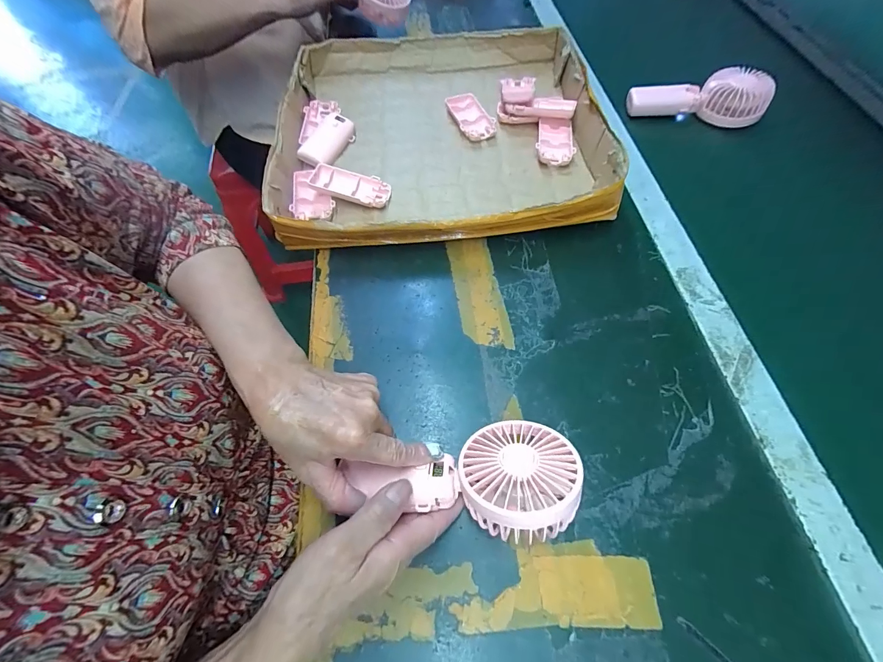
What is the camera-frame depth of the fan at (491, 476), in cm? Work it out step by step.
Edge pixels: (341, 461), (566, 528)
Real span across the view ≈ 16.8 cm
Apparent span = √((566 - 341)² + (528 - 461)²) = 235 px
Focal length ≈ 370 px
Depth = focal length × real span / apparent span = 370 × 16.8 / 235 = 26.5 cm
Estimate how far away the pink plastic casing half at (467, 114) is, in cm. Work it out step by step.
Edge pixels: (452, 96), (489, 138)
Real span across the view ≈ 8.2 cm
Apparent span = √((489 - 452)² + (138 - 96)²) = 56 px
Depth = focal length × real span / apparent span = 370 × 8.2 / 56 = 54.2 cm
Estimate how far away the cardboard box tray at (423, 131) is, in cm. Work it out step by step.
Edge pixels: (264, 172), (625, 151)
Real span across the view ≈ 48.5 cm
Apparent span = √((625 - 264)² + (172 - 151)²) = 362 px
Depth = focal length × real span / apparent span = 370 × 48.5 / 362 = 49.6 cm
